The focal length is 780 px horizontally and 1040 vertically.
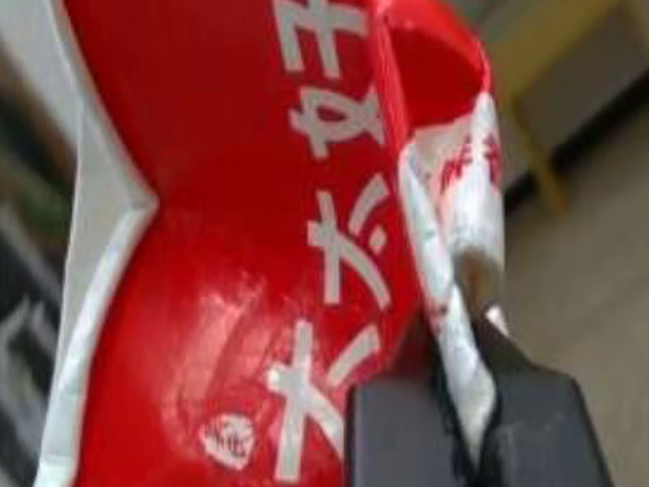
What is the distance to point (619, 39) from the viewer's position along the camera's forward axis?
196.0 centimetres

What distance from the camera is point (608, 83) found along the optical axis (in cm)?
200.0

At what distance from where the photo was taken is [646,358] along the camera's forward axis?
1.242 meters

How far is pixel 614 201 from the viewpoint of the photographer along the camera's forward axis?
1735 millimetres
